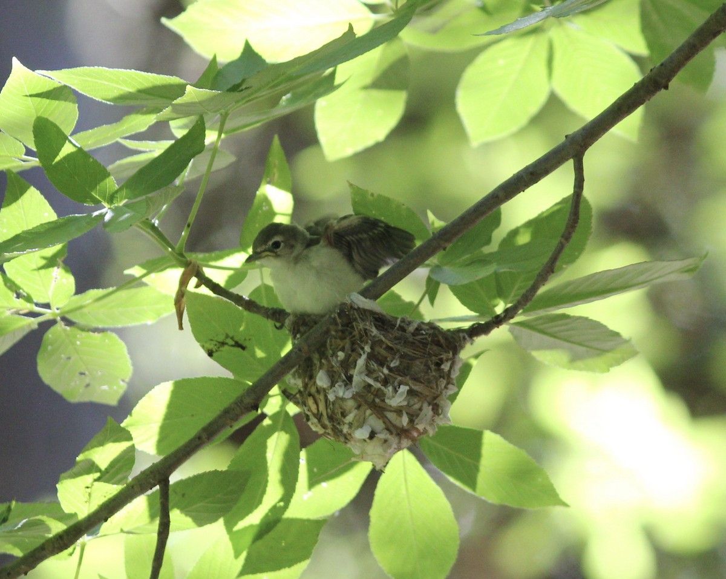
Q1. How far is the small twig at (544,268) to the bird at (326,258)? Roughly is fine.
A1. About 16 cm.

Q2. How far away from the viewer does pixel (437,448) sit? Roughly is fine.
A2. About 40 cm.

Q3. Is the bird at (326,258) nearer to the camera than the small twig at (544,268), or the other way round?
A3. The small twig.

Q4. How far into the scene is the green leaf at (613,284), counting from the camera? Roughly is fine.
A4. About 36 cm.

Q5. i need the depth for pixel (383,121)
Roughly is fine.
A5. About 45 cm.

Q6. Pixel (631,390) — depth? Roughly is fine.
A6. About 66 cm.

